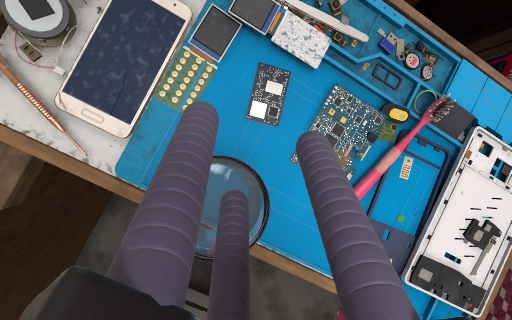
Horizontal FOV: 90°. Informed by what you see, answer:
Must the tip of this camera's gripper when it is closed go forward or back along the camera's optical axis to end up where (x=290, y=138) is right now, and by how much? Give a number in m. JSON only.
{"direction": "forward", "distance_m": 0.135}

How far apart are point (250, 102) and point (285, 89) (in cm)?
4.0

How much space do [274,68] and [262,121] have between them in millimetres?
56

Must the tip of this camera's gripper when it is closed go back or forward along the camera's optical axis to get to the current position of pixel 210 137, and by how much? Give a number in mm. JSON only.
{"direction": "back", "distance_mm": 43}

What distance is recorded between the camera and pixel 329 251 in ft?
0.256

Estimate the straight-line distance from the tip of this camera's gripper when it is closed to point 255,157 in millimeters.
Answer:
129

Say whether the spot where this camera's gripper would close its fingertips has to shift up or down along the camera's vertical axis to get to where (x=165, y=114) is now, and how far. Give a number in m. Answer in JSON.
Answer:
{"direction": "up", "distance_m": 0.040}

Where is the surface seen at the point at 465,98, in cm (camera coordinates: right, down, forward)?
(24.7, -7.2, 30.4)

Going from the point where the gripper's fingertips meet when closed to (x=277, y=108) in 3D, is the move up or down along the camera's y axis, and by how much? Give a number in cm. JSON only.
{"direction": "up", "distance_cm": 4.9}

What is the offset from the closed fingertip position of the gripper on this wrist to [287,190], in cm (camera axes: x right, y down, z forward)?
(3.7, 3.7, 13.6)

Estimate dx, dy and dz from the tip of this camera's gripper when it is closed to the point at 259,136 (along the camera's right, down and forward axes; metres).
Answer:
(0.007, -0.020, 0.128)

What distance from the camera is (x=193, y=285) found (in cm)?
94.6

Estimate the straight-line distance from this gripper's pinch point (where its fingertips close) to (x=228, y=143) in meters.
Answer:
0.126

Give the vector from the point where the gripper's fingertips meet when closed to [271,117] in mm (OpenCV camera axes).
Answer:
(20, -40, 129)

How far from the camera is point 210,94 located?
0.258m

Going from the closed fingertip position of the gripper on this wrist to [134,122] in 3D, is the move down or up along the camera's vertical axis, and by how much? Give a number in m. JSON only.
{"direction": "up", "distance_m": 0.031}

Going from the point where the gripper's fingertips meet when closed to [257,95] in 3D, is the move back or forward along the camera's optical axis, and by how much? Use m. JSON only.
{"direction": "forward", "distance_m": 0.125}

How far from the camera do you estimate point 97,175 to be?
0.797ft

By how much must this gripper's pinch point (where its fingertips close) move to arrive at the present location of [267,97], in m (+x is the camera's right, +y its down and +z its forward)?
(0.015, -0.060, 0.127)

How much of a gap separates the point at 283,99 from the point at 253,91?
0.108 feet
